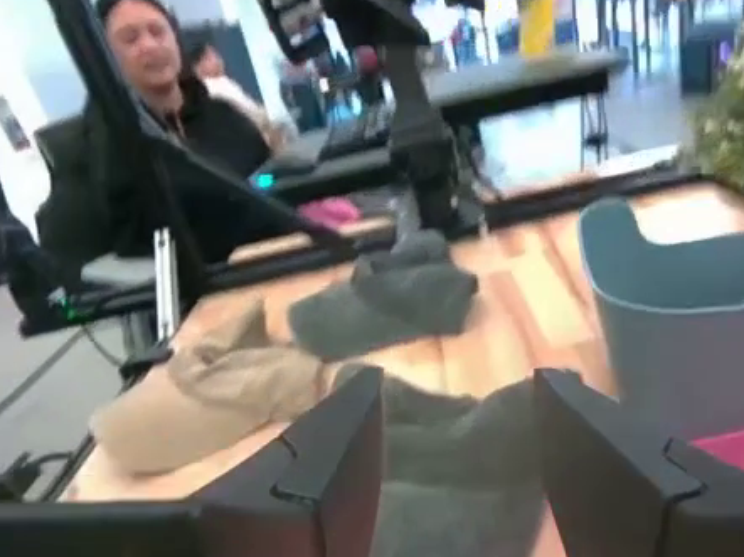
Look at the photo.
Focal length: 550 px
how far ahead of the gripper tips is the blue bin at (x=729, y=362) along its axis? 15.3cm.
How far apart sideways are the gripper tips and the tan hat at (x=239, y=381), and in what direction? Left: 16.7cm.
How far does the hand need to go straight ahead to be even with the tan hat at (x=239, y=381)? 33.3cm.
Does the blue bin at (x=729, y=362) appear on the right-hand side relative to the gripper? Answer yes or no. Yes.
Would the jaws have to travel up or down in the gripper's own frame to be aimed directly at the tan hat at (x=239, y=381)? Down.
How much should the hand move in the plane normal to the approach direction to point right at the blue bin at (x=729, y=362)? Right: 15.1cm and down: 7.4cm.
